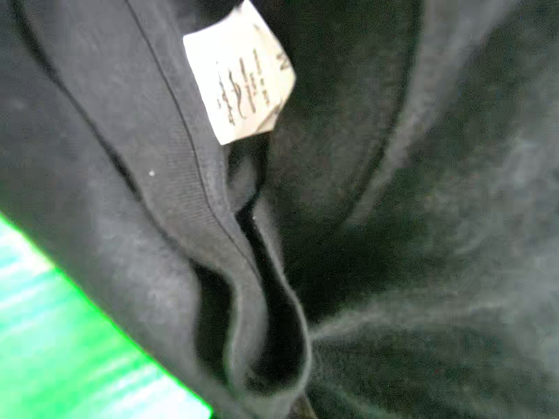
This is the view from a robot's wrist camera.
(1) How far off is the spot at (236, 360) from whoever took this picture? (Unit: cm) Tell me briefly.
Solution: Measured from the camera, the spot at (236, 360) is 8.2 cm away.
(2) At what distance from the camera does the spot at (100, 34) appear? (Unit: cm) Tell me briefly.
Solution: The spot at (100, 34) has a depth from the camera of 5.9 cm.
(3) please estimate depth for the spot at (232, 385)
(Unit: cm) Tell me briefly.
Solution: Looking through the camera, the spot at (232, 385) is about 6.5 cm away.
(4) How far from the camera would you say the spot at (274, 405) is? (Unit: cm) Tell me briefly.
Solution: Relative to the camera, the spot at (274, 405) sits at a depth of 7.6 cm.
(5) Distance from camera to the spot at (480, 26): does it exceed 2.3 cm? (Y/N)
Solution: Y.
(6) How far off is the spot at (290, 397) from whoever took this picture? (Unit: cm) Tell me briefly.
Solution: The estimated depth of the spot at (290, 397) from the camera is 6.3 cm.
